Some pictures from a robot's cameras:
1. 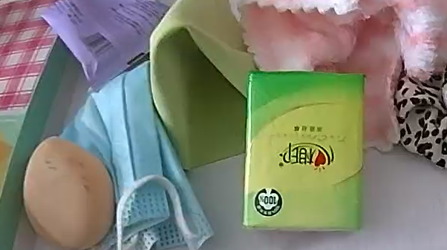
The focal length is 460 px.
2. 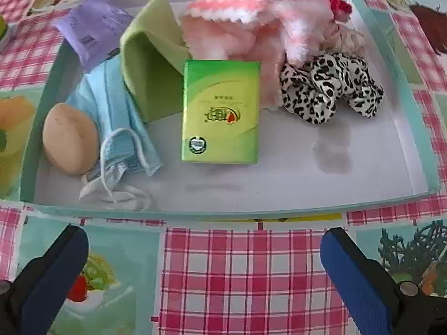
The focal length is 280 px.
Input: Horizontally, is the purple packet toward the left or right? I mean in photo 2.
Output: Left
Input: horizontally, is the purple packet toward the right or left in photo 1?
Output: Left
